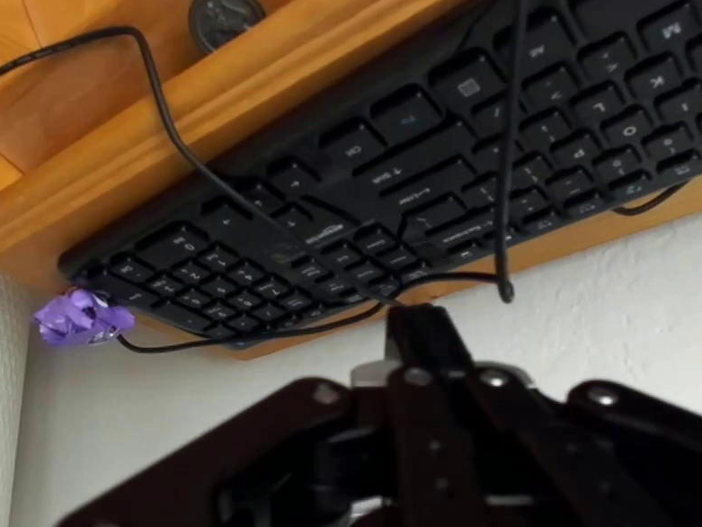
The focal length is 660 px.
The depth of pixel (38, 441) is 62.6 centimeters.
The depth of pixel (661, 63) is 22.7 centimeters.
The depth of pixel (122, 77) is 28.7 centimeters.
